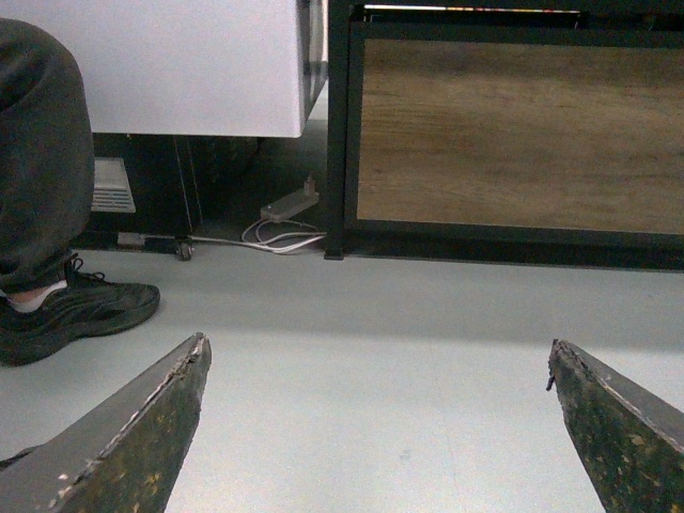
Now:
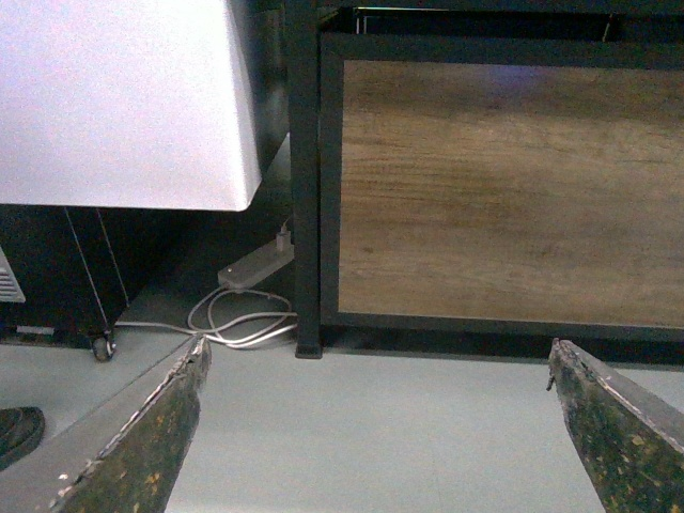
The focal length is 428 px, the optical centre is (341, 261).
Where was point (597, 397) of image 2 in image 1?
on the gripper
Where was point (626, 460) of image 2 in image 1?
on the gripper
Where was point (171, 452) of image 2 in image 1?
on the gripper
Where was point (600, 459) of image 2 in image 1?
on the gripper
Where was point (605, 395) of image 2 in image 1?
on the gripper
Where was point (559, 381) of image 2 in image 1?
on the gripper
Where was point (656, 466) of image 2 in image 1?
on the gripper
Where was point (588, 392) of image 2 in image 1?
on the gripper
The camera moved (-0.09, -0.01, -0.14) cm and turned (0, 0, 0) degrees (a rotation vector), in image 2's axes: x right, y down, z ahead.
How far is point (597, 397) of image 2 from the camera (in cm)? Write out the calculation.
In image 1: it moves with the camera, so can't triangulate
Depth ≈ 8.2 cm
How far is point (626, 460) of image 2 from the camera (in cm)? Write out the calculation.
In image 1: it moves with the camera, so can't triangulate
Depth ≈ 7.6 cm
